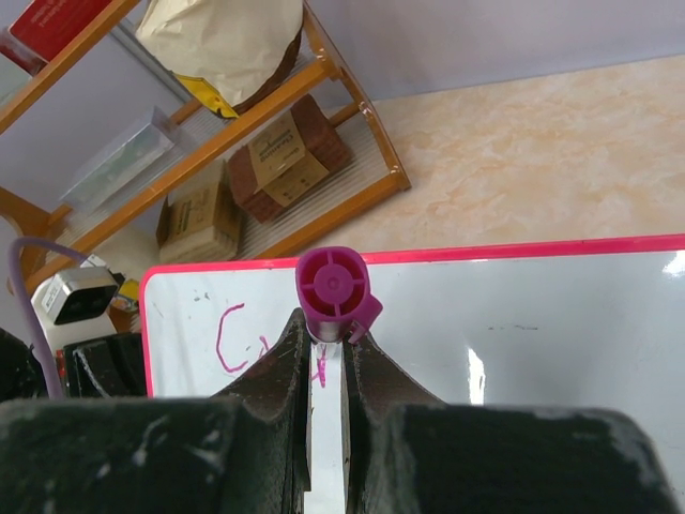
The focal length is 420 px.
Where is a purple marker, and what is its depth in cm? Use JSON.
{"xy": [338, 304], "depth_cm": 9.1}
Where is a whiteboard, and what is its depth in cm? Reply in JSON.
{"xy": [533, 327], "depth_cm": 16.9}
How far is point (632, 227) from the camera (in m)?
0.330
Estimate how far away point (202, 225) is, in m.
0.537
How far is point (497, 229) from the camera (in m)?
0.393
